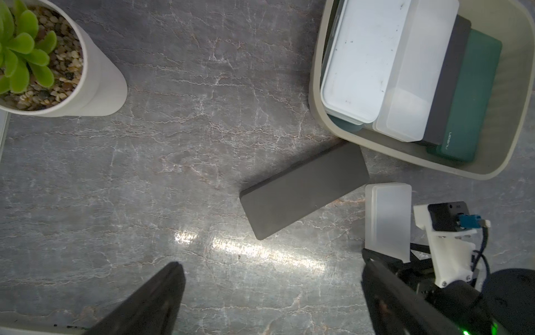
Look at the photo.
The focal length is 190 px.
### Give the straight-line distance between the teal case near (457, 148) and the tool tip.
398 mm.

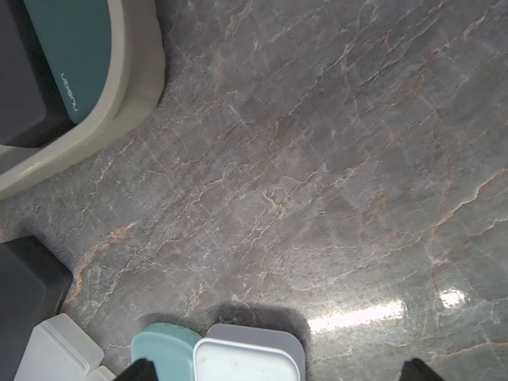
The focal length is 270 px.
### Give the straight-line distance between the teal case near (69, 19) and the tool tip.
251 mm.

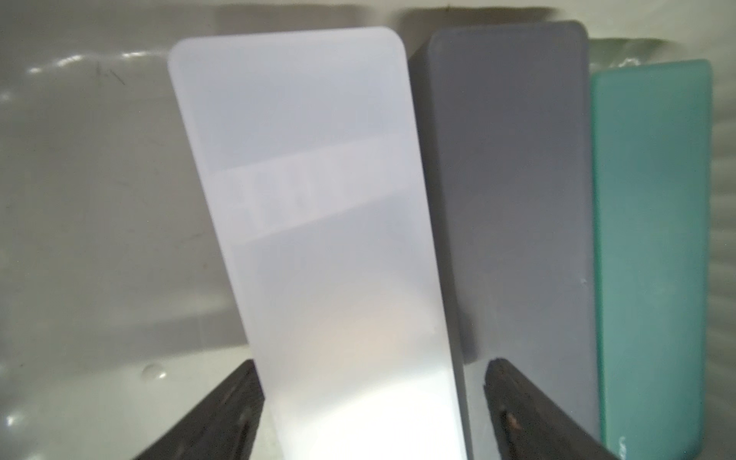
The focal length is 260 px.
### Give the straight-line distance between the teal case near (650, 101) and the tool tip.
159 mm.

